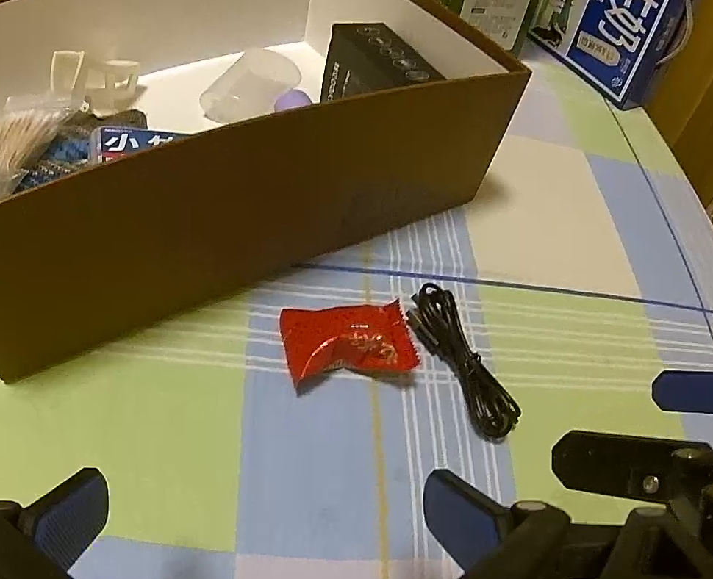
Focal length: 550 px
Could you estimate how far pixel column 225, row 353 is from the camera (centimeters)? About 29.0 cm
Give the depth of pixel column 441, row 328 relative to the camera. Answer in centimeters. About 31.0 cm
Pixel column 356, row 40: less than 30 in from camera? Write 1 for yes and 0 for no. 1
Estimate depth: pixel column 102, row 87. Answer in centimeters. About 35.4 cm
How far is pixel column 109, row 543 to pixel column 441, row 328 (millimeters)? About 209 mm
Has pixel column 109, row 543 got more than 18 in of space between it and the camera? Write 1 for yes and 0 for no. 0
